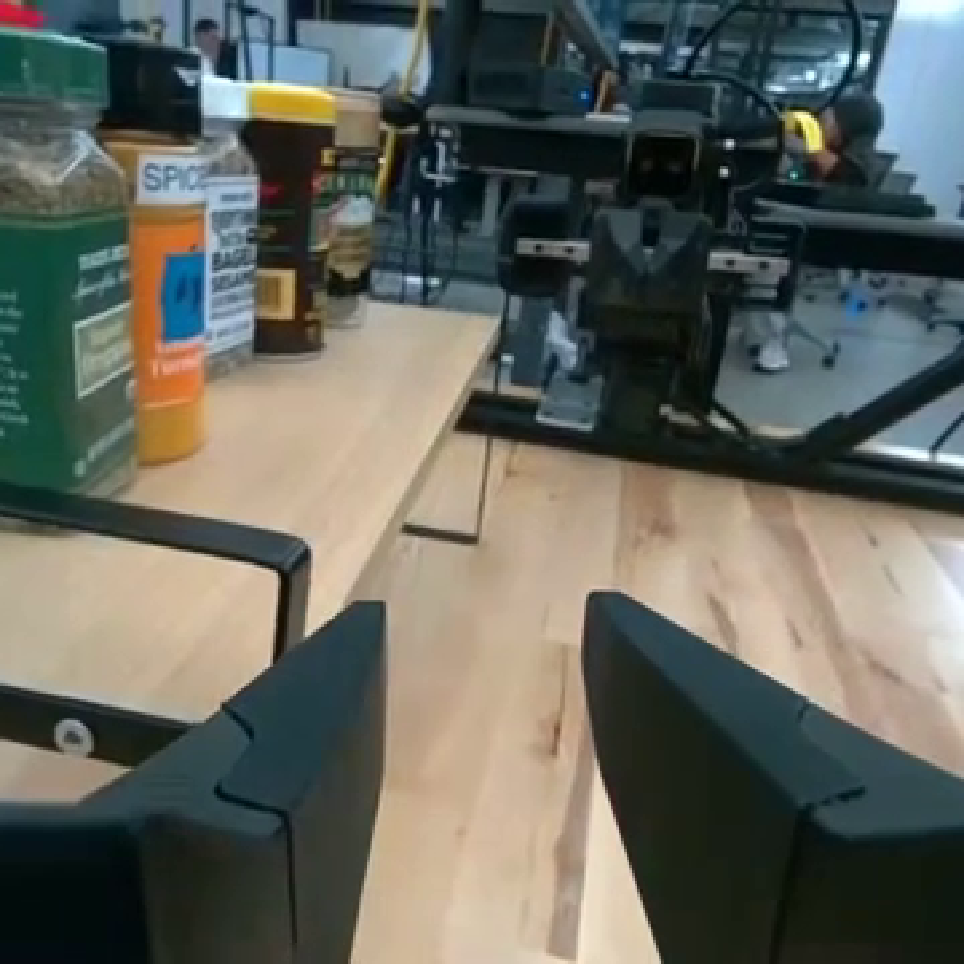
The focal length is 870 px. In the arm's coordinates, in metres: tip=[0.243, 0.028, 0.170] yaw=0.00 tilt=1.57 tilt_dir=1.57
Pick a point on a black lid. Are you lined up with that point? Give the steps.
Black lid: at (153, 68)
Where the gripper would land if it went straight down: below the picture
Error right in the picture ≈ -0.082 m
Error up in the picture ≈ 0.139 m
Picture right, in the arm's axes = (cos(yaw), sin(yaw)) = (cos(0.00), sin(0.00)) = (1.000, 0.000)
Picture up, in the arm's axes = (-sin(yaw), cos(yaw)) = (0.000, 1.000)
Move = error right × picture right + error up × picture up = -0.082 × (1.000, 0.000) + 0.139 × (0.000, 1.000) = (-0.082, 0.139) m
New position = tip + move = (0.243, 0.028) + (-0.082, 0.139) = (0.161, 0.167) m
Distance to move = √((-0.082)² + 0.139²) = 0.161 m
Lined up (within 0.02 m)? 0.161 ≥ 0.02, so no
